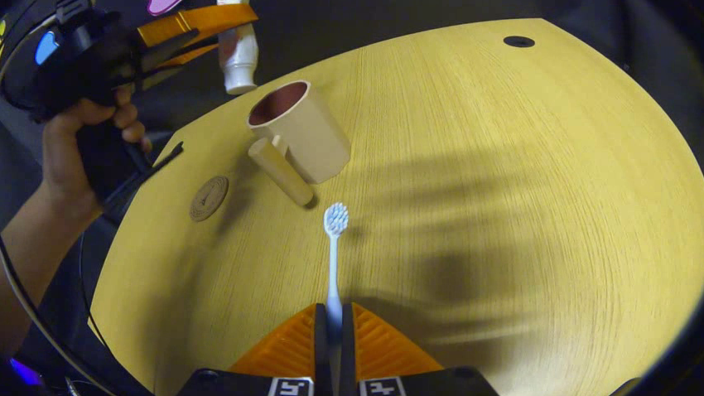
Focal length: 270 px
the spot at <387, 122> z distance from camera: 30.6 centimetres
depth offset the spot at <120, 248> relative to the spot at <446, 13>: 9.0 centimetres
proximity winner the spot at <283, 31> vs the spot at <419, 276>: the spot at <419, 276>
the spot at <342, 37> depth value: 43.6 centimetres
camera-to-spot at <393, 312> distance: 18.0 centimetres
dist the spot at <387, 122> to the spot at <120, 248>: 65.9 centimetres
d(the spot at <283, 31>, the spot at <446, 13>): 31.6 centimetres
